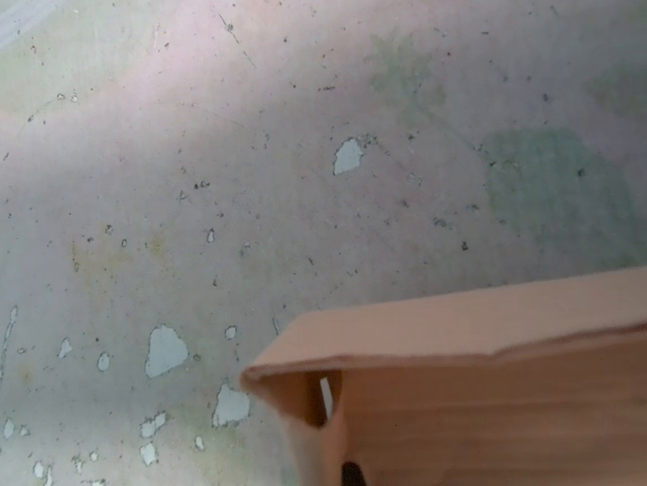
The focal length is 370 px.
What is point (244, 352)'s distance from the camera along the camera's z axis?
0.137 metres

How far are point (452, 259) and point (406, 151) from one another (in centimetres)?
3.7

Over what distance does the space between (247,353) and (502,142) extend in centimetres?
10.9

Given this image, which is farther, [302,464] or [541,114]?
[541,114]

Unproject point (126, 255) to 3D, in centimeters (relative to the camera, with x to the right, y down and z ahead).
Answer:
(-8.4, 0.5, 16.2)

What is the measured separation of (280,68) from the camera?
0.484ft

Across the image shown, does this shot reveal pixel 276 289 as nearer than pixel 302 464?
No

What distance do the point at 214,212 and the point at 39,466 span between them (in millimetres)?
134

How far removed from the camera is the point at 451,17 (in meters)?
0.127

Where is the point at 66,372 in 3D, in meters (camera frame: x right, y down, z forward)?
(-0.113, 0.054, 0.165)

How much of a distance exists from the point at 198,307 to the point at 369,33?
114mm

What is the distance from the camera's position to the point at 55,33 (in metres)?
0.194

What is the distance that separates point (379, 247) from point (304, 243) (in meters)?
0.027

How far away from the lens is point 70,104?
18.4cm

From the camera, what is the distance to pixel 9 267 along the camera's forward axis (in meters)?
0.185

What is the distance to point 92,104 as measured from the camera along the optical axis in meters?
0.179

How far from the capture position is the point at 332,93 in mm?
139

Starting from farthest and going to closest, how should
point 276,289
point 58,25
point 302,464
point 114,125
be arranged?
point 58,25
point 114,125
point 276,289
point 302,464

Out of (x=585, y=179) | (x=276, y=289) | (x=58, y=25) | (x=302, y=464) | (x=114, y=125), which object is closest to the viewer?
(x=302, y=464)

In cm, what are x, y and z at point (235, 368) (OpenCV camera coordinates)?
(-3.3, 4.4, 13.8)

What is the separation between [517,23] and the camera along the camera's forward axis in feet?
0.395

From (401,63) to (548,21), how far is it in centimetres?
4.5

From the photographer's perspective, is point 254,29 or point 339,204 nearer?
point 339,204
